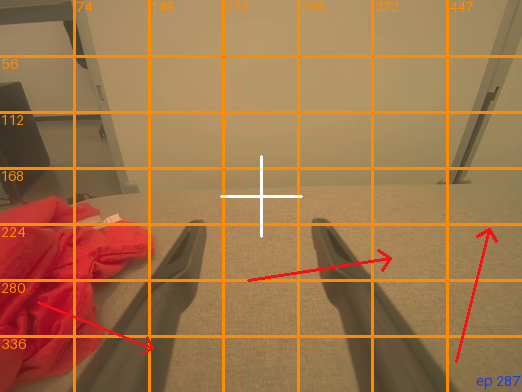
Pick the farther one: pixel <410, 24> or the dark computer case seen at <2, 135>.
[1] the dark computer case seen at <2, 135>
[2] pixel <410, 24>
1
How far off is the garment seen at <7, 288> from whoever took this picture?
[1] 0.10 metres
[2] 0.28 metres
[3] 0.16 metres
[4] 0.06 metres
3
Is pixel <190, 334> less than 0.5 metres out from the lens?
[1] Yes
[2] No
1
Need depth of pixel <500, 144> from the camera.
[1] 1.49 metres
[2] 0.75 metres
2
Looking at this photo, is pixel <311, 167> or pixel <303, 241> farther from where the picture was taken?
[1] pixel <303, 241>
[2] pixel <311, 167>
2
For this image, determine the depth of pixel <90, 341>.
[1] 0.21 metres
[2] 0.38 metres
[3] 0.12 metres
1
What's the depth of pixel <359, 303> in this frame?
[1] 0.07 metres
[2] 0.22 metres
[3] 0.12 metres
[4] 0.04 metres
1
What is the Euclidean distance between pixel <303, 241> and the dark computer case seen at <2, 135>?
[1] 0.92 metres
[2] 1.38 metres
2
